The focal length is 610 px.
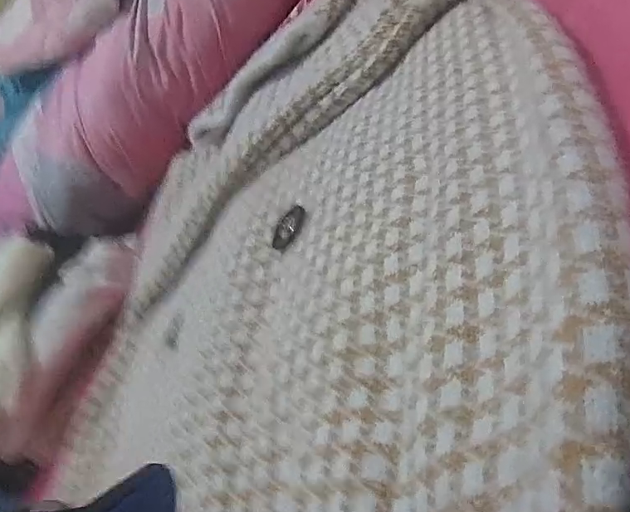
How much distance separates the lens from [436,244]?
0.22 meters

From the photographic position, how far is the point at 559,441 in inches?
4.99

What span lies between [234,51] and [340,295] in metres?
0.59

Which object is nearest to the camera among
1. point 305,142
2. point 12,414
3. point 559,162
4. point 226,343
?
point 559,162

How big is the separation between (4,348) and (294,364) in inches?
20.98

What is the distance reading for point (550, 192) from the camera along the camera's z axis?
0.580ft

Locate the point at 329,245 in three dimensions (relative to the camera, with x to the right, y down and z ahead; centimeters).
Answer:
(0.7, -0.5, 29.5)

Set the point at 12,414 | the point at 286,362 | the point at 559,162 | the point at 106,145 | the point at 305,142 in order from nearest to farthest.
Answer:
the point at 559,162, the point at 286,362, the point at 305,142, the point at 12,414, the point at 106,145

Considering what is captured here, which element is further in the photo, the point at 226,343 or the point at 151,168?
the point at 151,168

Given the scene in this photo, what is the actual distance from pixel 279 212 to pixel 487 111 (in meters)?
0.16

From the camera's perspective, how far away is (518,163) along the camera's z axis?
0.20m

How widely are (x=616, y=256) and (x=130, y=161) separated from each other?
76.5 cm

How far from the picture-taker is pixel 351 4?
483 millimetres

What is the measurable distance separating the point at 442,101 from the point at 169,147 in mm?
599

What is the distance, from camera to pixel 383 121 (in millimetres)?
332

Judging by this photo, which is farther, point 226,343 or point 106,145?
point 106,145

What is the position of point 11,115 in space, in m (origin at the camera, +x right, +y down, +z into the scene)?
(-0.532, -0.256, 0.978)

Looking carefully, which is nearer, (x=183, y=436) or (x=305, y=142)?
(x=183, y=436)

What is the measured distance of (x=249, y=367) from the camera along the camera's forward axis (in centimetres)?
29.0

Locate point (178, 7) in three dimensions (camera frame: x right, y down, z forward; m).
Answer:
(-0.178, -0.322, 0.740)

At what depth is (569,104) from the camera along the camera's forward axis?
18.2 cm

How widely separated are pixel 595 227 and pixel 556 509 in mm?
73

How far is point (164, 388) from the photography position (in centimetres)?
39.4
